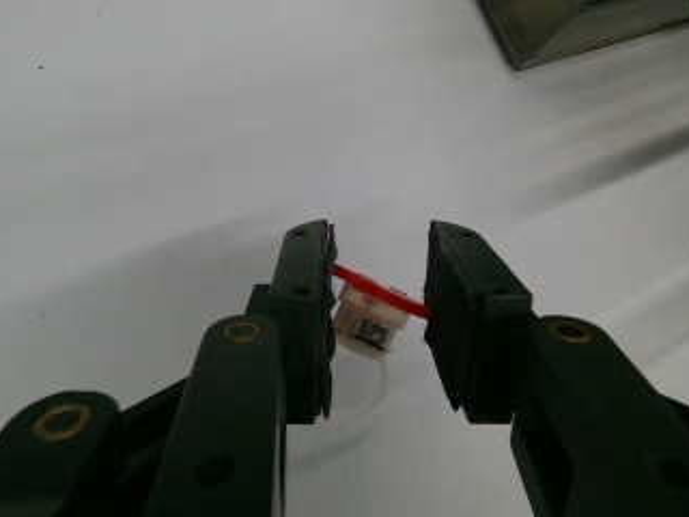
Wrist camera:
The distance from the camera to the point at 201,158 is 141 millimetres.
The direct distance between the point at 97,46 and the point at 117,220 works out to 55 millimetres.
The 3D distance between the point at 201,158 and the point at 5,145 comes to 51 millimetres.
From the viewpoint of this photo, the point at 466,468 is 144 millimetres away.
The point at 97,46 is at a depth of 139 millimetres.
